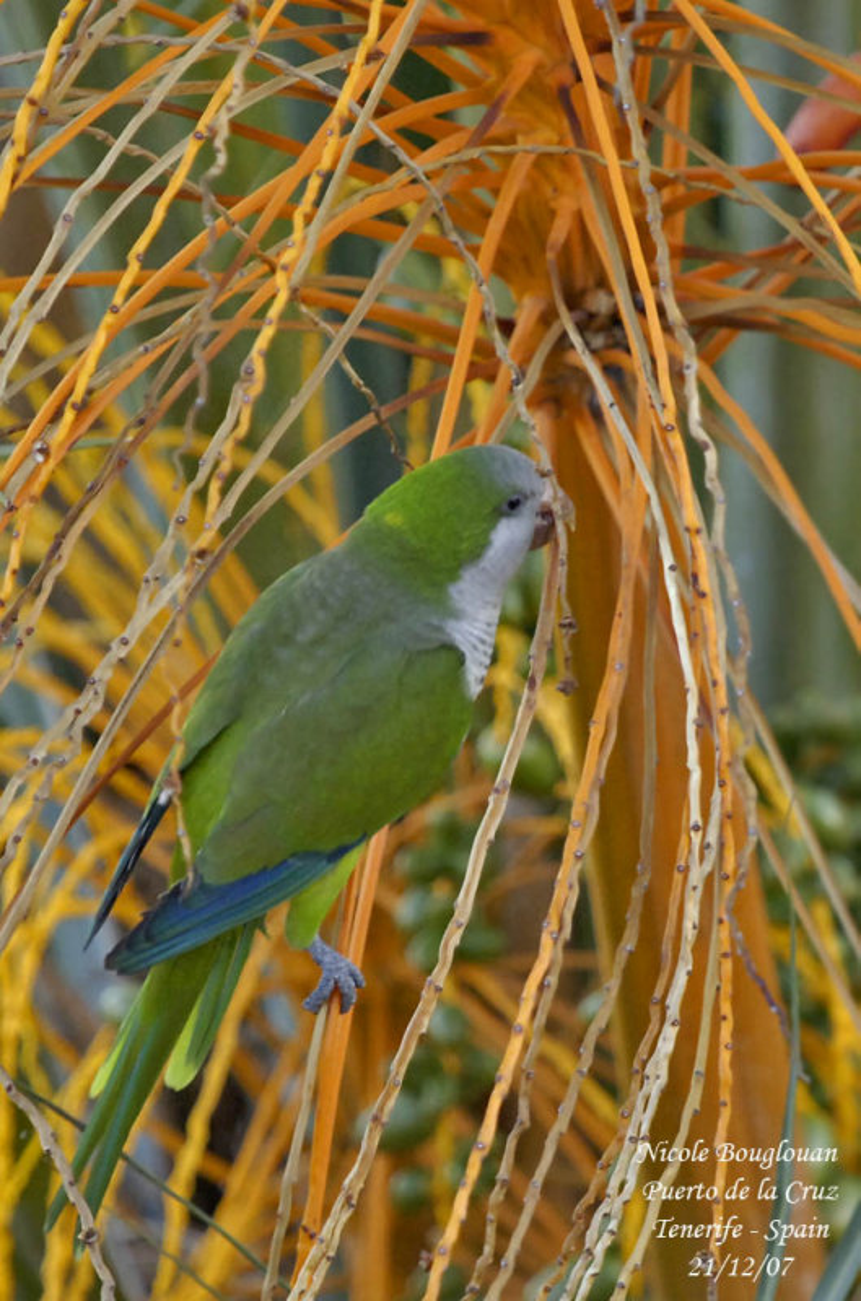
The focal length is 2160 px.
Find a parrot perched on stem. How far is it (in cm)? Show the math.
Location: (310, 760)
Edges: (49, 1222), (498, 448)
Apparent span = √((498 - 49)² + (1222 - 448)²) = 895 px
Physical span ≈ 28.0 cm
Distance = focal length · physical span / apparent span = 2160 · 28.0 / 895 = 67.6 cm
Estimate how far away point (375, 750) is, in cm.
66.6
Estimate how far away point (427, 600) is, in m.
0.707
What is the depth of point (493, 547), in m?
0.709
